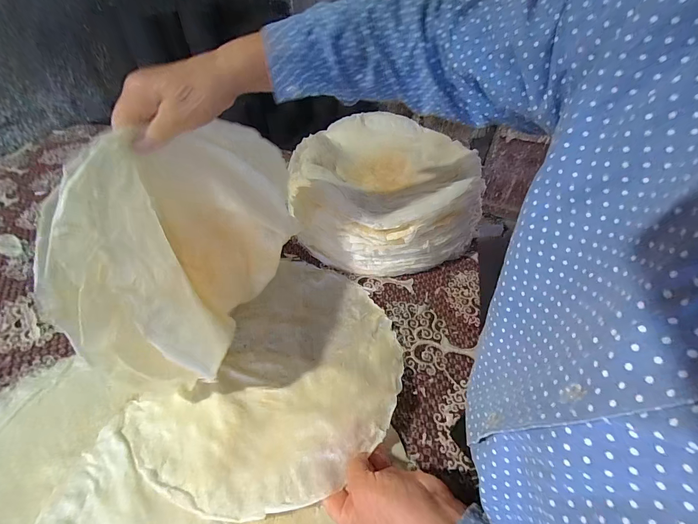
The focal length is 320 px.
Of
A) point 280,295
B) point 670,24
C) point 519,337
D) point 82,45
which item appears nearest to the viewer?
point 670,24

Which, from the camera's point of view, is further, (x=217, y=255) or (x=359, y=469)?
(x=217, y=255)

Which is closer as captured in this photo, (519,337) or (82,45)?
(519,337)

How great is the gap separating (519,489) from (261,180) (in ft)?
1.266

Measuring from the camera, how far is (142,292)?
0.279 meters

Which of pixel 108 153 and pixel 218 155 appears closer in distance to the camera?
pixel 108 153

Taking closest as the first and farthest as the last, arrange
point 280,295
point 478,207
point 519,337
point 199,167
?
point 519,337 → point 199,167 → point 280,295 → point 478,207

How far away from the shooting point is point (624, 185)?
0.176 metres

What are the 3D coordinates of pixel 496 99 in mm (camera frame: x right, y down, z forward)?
(124, -137, 266)

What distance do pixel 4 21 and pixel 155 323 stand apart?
39.48 inches

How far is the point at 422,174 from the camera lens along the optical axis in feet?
1.949

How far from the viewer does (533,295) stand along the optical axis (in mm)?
223

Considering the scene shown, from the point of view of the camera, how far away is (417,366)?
0.422 meters

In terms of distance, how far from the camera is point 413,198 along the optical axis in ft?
1.711

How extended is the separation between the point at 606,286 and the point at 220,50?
1.107 ft

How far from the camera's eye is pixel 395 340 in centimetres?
44.5

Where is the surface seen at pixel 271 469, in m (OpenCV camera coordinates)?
(-0.078, 0.210, 0.319)

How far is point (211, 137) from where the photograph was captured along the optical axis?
1.124ft

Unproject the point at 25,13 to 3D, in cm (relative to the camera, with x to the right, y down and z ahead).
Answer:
(-78.7, -60.4, 76.8)

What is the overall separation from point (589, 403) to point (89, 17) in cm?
133.4

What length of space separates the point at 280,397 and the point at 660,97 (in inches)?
16.19

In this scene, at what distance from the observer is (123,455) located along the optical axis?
1.105 ft

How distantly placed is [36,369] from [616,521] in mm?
581
